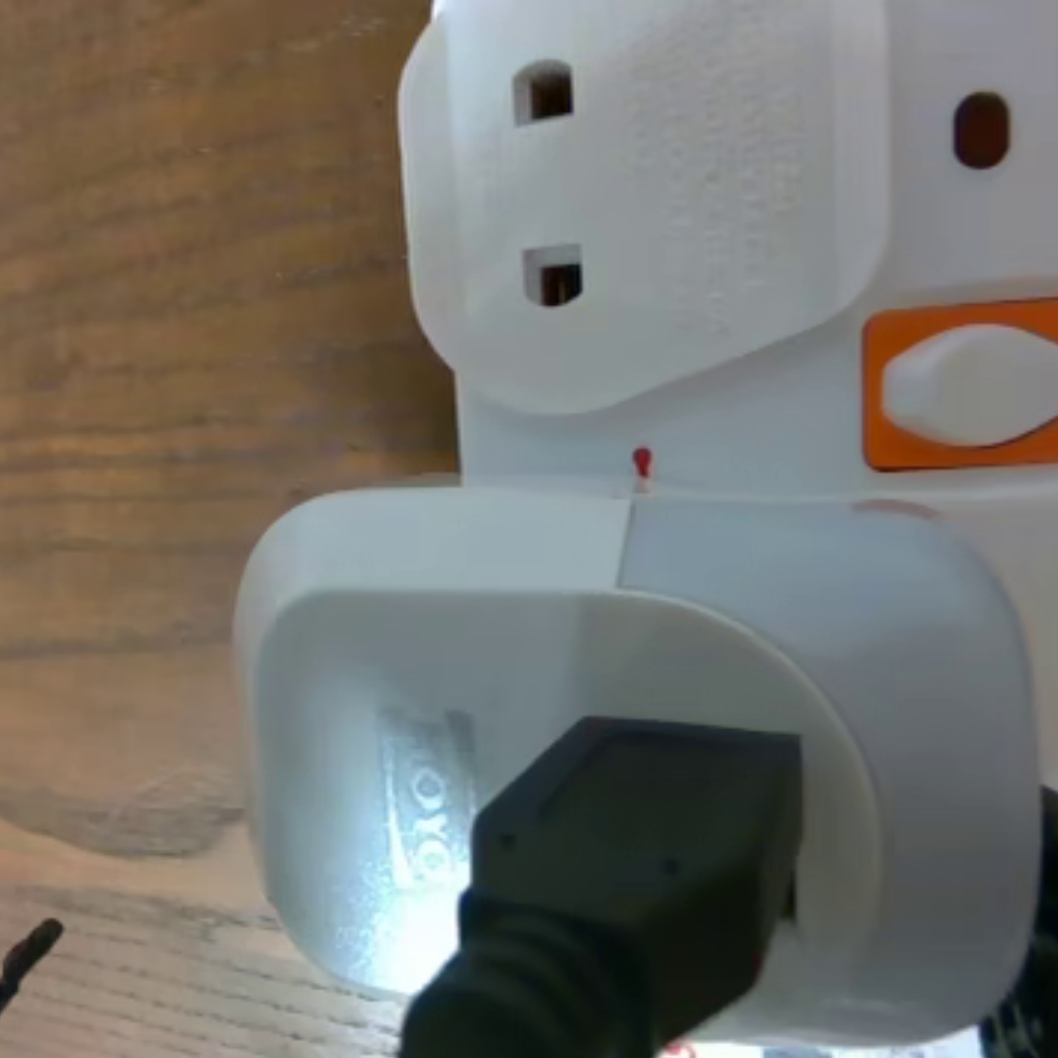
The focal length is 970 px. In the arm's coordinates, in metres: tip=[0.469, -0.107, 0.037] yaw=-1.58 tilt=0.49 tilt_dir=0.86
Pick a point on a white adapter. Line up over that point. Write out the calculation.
White adapter: at (358, 685)
Going straight down, the gripper lands at: (408, 884)
Offset right in the picture ≈ -0.001 m
Offset up in the picture ≈ 0.022 m
Picture right, in the arm's axes = (cos(yaw), sin(yaw)) = (cos(-1.58), sin(-1.58)) = (-0.009, -1.000)
Picture up, in the arm's axes = (-sin(yaw), cos(yaw)) = (1.000, -0.009)
Move = offset right * picture right + offset up * picture up = -0.001 * (-0.009, -1.000) + 0.022 * (1.000, -0.009) = (0.022, 0.001) m
Goal = tip + move = (0.469, -0.107) + (0.022, 0.001) = (0.491, -0.106) m
Distance to move = sqrt(0.022^2 + 0.001^2) = 0.022 m
Lined up before moving (within 0.02 m)? 0.022 >= 0.02, so no
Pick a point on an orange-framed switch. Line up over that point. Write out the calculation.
Orange-framed switch: at (985, 387)
Going straight down, the gripper lands at: (408, 884)
Offset right in the picture ≈ 0.051 m
Offset up in the picture ≈ 0.048 m
Picture right, in the arm's axes = (cos(yaw), sin(yaw)) = (cos(-1.58), sin(-1.58)) = (-0.009, -1.000)
Picture up, in the arm's axes = (-sin(yaw), cos(yaw)) = (1.000, -0.009)
Move = offset right * picture right + offset up * picture up = 0.051 * (-0.009, -1.000) + 0.048 * (1.000, -0.009) = (0.048, -0.051) m
Goal = tip + move = (0.469, -0.107) + (0.048, -0.051) = (0.517, -0.158) m
Distance to move = sqrt(0.048^2 + (-0.051)^2) = 0.070 m
Lined up before moving (within 0.02 m)? 0.070 >= 0.02, so no
